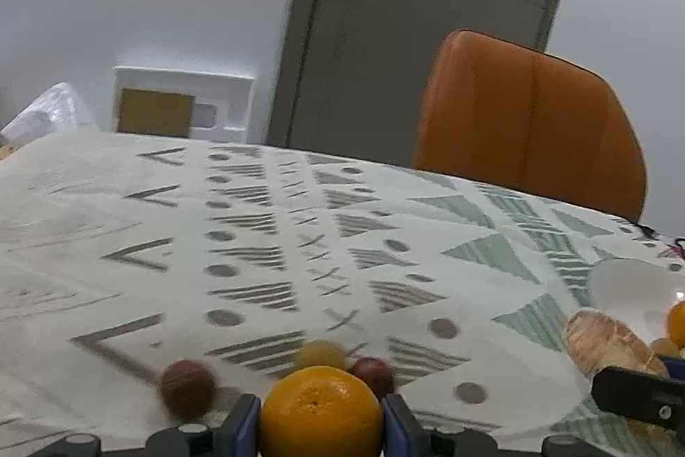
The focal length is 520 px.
### Were the red fruit at pixel (188, 385) swapped with the yellow-green fruit at pixel (318, 351), would the red fruit at pixel (188, 385) move toward the right side of the frame?
Yes

### Which side of the red fruit at pixel (188, 385) is the inner side, facing the yellow-green fruit at pixel (318, 351), in the image, left or right?
Right

